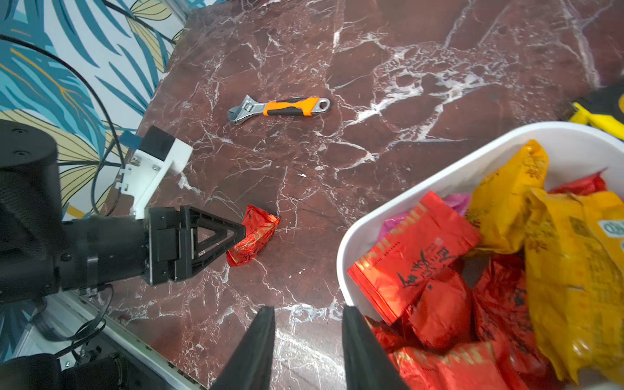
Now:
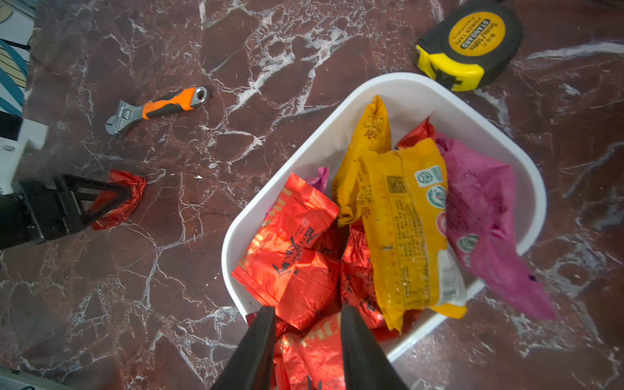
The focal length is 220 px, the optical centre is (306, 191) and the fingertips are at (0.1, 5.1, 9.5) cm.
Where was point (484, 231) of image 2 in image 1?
out of view
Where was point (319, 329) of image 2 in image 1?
[464, 352]
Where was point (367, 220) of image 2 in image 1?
[537, 254]
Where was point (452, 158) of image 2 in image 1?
out of view
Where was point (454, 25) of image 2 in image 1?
[622, 92]
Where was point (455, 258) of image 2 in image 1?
out of view
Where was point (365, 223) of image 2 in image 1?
[532, 257]
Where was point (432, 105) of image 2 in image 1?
[603, 161]
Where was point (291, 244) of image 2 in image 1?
[420, 259]
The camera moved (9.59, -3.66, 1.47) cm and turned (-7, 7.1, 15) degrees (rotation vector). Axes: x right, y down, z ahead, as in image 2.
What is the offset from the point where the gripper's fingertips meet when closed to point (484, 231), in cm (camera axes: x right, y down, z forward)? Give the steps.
In image 1: out of view, so can't triangulate
Depth ≈ 11.2 cm
Right of the camera = (x - centre x) · depth / focal length = (484 - 306) · 11.2 / 220 = 9.1 cm
Down from the camera = (y - centre y) · depth / focal length = (231 - 191) · 11.2 / 220 = 2.0 cm
Offset = (right, down, depth) - fingertips = (9.1, 2.0, 11.2) - (0.1, 5.1, 9.5) = (9.0, -3.1, 1.7) cm
Would closing now pinch that exact spot? no
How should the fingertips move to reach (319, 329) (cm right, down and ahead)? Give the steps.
In image 1: (464, 352)
Lens distortion: small
With the camera's turn undone = (464, 352) rotated by (7, -7.1, -15) degrees = (445, 268)
Shift in x = 445 - 319 = 126 px
Pixels from centre = 445 - 306 = 139 px
Depth = (focal length · move right - pixels from centre · move ahead) / shift = (220 · 9.59 - 139 · 1.47) / 126 = (2109.8 - 204.33) / 126 = 1905.47 / 126 = 15.1 cm
Right of the camera ≈ 0.9 cm
Down from the camera ≈ 8.8 cm
Offset = (right, down, depth) - fingertips = (0.9, 8.8, 15.1) - (0.1, 5.1, 9.5) = (0.8, 3.7, 5.6) cm
Would closing now pinch that exact spot? no
